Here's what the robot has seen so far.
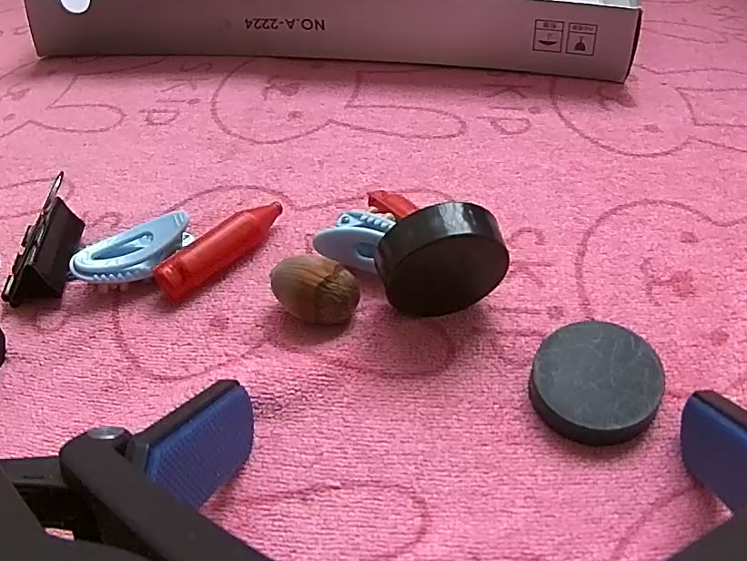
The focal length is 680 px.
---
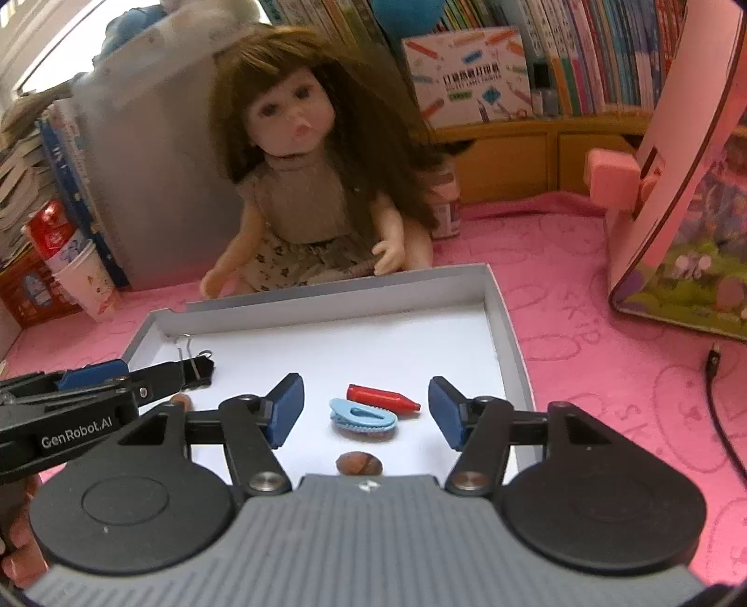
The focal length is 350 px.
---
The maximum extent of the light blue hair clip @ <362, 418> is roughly 38 millimeters.
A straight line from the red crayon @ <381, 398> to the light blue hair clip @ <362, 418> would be 16 millimeters long.
